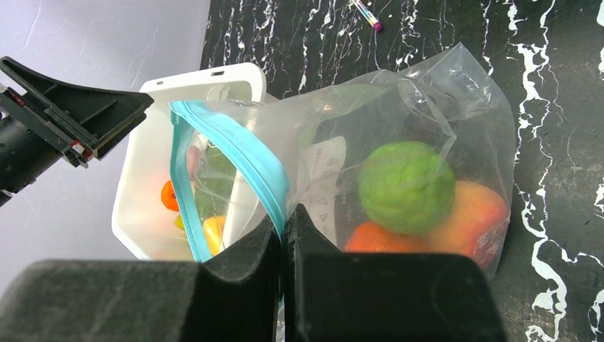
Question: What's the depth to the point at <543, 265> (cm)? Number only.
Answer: 27.4

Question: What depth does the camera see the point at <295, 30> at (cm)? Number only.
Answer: 55.6

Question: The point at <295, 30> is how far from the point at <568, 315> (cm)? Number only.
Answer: 53.7

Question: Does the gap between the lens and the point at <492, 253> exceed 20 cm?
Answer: yep

